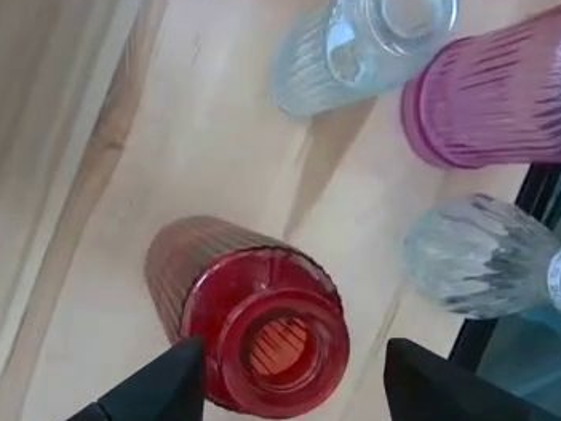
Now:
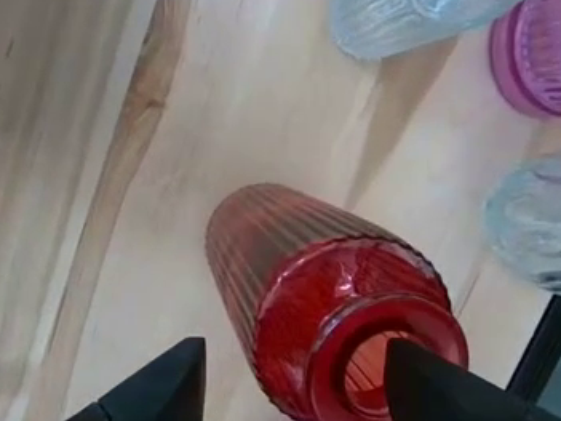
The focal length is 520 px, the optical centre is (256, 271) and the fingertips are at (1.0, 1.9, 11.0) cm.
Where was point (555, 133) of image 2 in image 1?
[457, 182]
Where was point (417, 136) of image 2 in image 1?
[344, 182]
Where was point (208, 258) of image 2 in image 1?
[146, 277]
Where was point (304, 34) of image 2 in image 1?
[248, 93]
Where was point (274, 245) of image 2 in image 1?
[201, 258]
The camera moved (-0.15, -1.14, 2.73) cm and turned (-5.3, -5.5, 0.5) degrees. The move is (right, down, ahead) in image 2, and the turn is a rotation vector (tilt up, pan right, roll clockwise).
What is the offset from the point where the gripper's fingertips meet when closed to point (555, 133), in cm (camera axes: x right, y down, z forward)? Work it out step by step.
Match in image 1: (457, 182)
Lens distortion: small
Without the rotation = (457, 182) rotated by (5.3, 5.5, -0.5) degrees = (521, 124)
Disparity in x = 521 - 555 = -34 px
Pixels from centre = 521 - 256 = 265 px
Depth = (focal length × move right - pixels from centre × move ahead) / disparity = (520 × (-0.15) - 265 × 2.73) / (-34) = (-78 - 723.45) / (-34) = -801.45 / (-34) = 23.6 cm
Right of the camera = (x - centre x) × depth / focal length = (555 - 256) × 23.6 / 520 = 13.6 cm
Down from the camera = (y - centre y) × depth / focal length = (133 - 271) × 23.6 / 520 = -6.3 cm
Offset = (right, down, depth) - fingertips = (13.6, -6.3, 23.6) - (1.0, 1.9, 11.0) = (12.6, -8.2, 12.6) cm
Would closing now pinch that exact spot? no
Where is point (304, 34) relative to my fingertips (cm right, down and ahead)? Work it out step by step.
Match in image 1: (248, 93)
Lens distortion: small
Without the rotation = (248, 93) rotated by (5.3, 5.5, -0.5) degrees = (297, 37)
Disparity in x = 297 - 304 = -7 px, too small to triangulate
Estimated depth ≈ 21.1 cm
Right of the camera = (x - centre x) × depth / focal length = (304 - 256) × 21.1 / 520 = 1.9 cm
Down from the camera = (y - centre y) × depth / focal length = (34 - 271) × 21.1 / 520 = -9.6 cm
Offset = (right, down, depth) - fingertips = (1.9, -9.6, 21.1) - (1.0, 1.9, 11.0) = (0.9, -11.5, 10.1) cm
Would closing now pinch that exact spot? no
